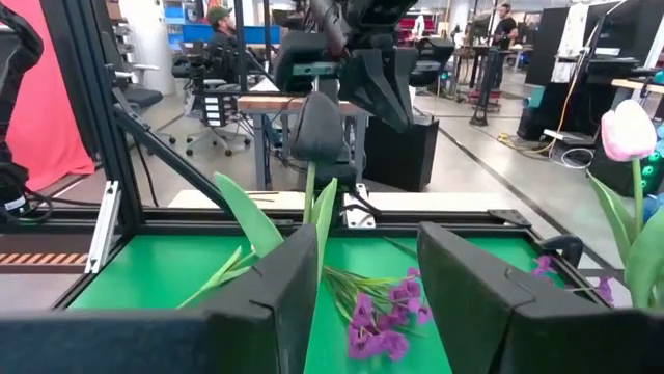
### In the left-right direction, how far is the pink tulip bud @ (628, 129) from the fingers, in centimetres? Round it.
22 cm to the right

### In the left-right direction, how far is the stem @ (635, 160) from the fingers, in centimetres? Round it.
23 cm to the right

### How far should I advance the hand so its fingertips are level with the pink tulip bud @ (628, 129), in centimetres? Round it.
16 cm

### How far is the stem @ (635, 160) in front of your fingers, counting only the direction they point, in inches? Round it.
6 in

